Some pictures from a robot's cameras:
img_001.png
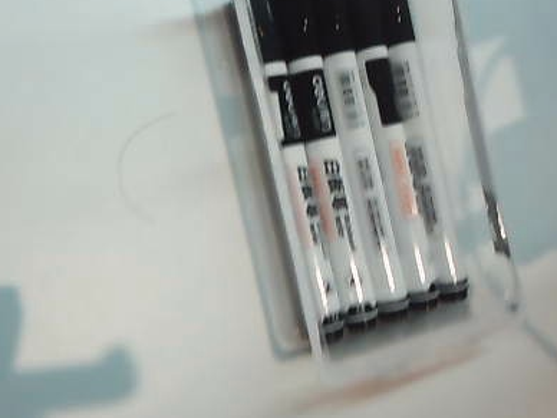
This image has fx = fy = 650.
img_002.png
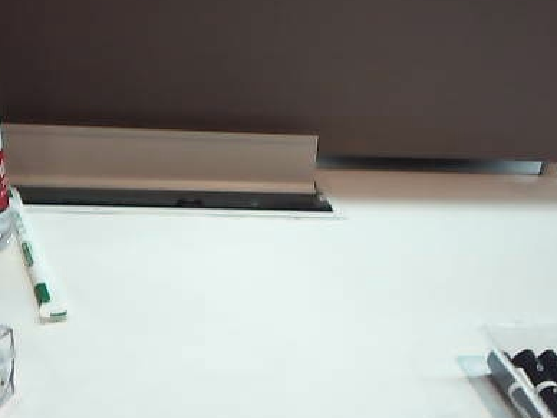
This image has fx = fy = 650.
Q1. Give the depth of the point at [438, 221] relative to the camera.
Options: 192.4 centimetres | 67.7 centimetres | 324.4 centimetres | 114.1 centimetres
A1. 67.7 centimetres

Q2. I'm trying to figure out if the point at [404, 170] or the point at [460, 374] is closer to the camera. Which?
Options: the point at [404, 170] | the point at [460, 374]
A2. the point at [460, 374]

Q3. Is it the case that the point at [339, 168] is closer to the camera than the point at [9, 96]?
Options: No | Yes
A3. No

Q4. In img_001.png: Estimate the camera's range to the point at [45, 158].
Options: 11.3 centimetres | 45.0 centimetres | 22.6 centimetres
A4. 22.6 centimetres

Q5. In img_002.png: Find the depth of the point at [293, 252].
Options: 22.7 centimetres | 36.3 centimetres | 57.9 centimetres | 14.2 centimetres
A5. 57.9 centimetres

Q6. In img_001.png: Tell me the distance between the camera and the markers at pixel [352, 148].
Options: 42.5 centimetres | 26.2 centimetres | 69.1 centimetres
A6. 26.2 centimetres

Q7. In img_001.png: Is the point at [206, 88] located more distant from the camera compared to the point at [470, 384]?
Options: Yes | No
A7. No

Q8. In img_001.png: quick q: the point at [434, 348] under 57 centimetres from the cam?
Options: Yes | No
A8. Yes

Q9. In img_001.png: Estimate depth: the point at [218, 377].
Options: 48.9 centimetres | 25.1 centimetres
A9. 25.1 centimetres

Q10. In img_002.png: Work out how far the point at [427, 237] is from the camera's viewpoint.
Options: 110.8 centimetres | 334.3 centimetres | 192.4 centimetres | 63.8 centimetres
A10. 63.8 centimetres

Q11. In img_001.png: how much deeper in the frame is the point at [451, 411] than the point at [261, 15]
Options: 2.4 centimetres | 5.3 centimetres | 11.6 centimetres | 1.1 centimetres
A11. 5.3 centimetres

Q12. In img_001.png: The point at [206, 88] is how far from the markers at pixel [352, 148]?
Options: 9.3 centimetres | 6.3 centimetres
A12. 6.3 centimetres

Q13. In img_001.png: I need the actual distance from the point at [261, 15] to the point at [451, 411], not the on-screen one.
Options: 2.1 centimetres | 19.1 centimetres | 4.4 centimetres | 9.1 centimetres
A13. 19.1 centimetres

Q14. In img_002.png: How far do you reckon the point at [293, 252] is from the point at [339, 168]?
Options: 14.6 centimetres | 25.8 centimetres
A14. 25.8 centimetres

